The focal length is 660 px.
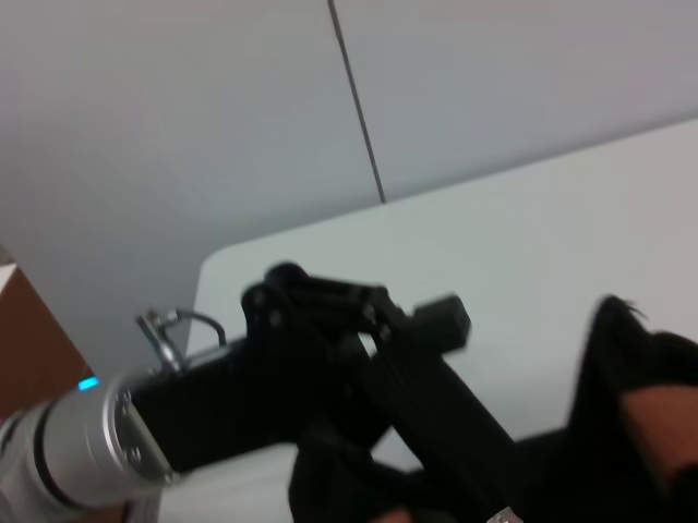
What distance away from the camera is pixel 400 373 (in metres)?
0.223

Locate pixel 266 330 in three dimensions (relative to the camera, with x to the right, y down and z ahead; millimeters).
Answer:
(-32, 24, 231)

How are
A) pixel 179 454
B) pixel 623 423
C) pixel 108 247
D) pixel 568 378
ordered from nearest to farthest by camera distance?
pixel 623 423, pixel 179 454, pixel 568 378, pixel 108 247

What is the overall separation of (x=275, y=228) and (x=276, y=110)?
13.0cm

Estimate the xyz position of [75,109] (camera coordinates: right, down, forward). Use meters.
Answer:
(-0.254, -0.139, 0.602)

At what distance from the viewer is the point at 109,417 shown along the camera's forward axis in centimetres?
24.0

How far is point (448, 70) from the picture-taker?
59.8 centimetres

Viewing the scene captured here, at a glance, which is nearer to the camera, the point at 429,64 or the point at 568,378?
the point at 568,378

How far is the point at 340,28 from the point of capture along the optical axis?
571 mm

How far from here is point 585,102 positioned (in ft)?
2.052

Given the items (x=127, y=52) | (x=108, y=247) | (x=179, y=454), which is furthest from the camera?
(x=108, y=247)

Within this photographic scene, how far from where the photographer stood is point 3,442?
259 millimetres

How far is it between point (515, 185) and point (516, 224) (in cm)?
6.3

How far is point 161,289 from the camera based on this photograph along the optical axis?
728 millimetres

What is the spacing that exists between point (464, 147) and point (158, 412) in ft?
1.538

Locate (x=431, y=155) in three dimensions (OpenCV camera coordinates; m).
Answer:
(0.073, -0.106, 0.647)

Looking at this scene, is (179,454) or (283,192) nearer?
(179,454)

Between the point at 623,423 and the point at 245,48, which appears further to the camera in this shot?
the point at 245,48

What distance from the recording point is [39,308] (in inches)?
46.98

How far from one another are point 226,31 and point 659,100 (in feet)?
1.325

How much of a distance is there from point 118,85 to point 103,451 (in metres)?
0.435

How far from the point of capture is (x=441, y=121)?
2.055 ft

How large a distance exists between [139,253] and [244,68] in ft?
0.776
